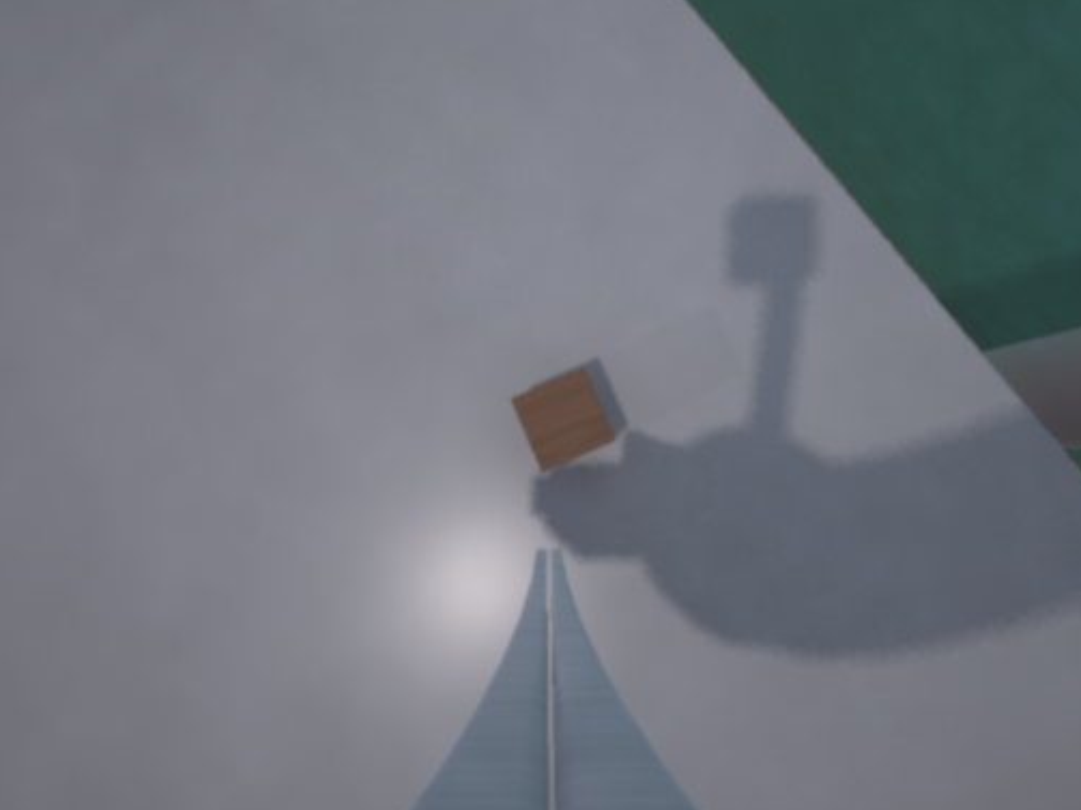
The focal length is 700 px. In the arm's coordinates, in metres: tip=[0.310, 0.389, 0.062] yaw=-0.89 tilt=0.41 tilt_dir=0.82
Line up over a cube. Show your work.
Cube: at (564, 420)
Where the gripper would land: (567, 519)
Error right in the picture ≈ 0.000 m
Error up in the picture ≈ 0.045 m
Picture right, in the arm's axes = (cos(yaw), sin(yaw)) = (cos(-0.89), sin(-0.89)) = (0.629, -0.777)
Picture up, in the arm's axes = (-sin(yaw), cos(yaw)) = (0.777, 0.629)
Move = error right × picture right + error up × picture up = 0.000 × (0.629, -0.777) + 0.045 × (0.777, 0.629) = (0.035, 0.028) m
Goal = tip + move = (0.310, 0.389) + (0.035, 0.028) = (0.345, 0.417) m
Length of the move = √(0.035² + 0.028²) = 0.045 m
Lined up to begin with (within 0.02 m)? 0.045 ≥ 0.02, so no
